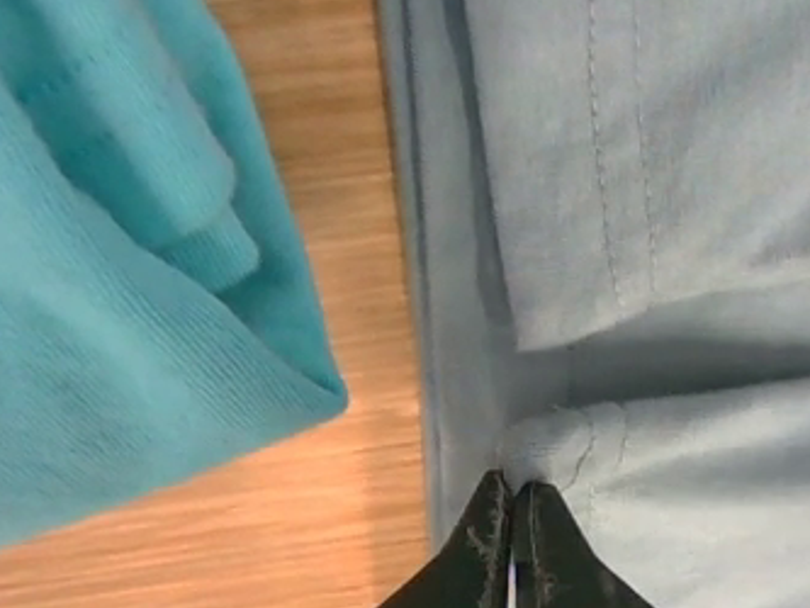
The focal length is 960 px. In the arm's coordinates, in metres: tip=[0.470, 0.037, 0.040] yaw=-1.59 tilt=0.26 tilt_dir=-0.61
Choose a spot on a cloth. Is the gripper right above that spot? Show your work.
Cloth: at (37, 297)
Where the gripper would land: (499, 396)
Gap right in the picture ≈ -0.050 m
Gap up in the picture ≈ 0.055 m
Picture right, in the arm's axes = (cos(yaw), sin(yaw)) = (cos(-1.59), sin(-1.59)) = (-0.019, -1.000)
Picture up, in the arm's axes = (-sin(yaw), cos(yaw)) = (1.000, -0.019)
Move = gap right × picture right + gap up × picture up = -0.050 × (-0.019, -1.000) + 0.055 × (1.000, -0.019) = (0.056, 0.049) m
Target = tip + move = (0.470, 0.037) + (0.056, 0.049) = (0.526, 0.086) m
Distance to move = √(0.056² + 0.049²) = 0.074 m
Lined up (within 0.02 m)? 0.074 ≥ 0.02, so no
